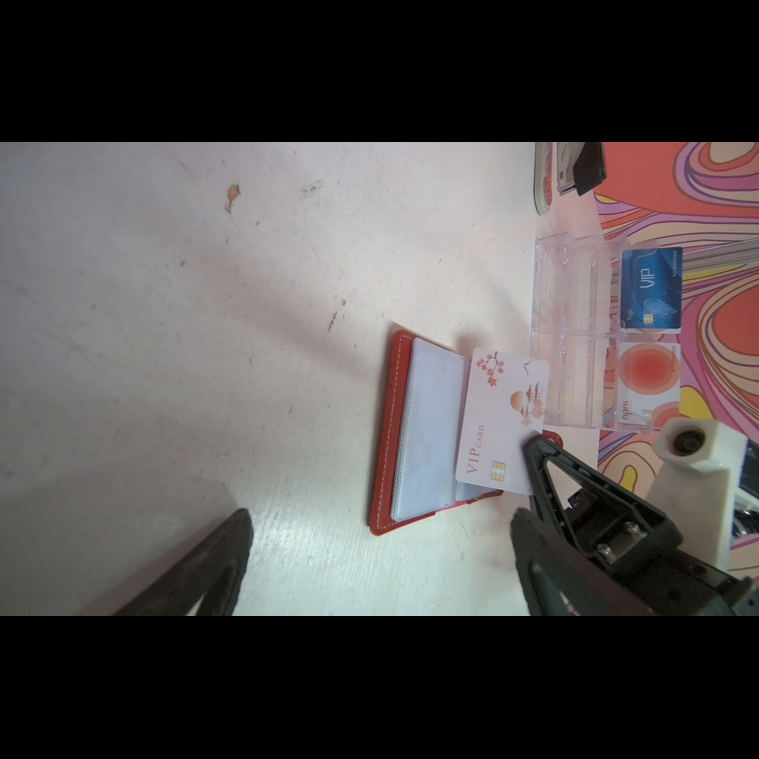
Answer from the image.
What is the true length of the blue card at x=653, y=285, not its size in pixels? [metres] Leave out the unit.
0.083
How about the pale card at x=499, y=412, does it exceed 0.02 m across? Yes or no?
yes
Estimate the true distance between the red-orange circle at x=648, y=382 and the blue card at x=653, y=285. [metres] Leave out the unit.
0.099
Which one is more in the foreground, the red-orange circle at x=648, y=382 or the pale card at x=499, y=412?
pale card
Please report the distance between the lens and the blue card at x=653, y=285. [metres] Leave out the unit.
0.289
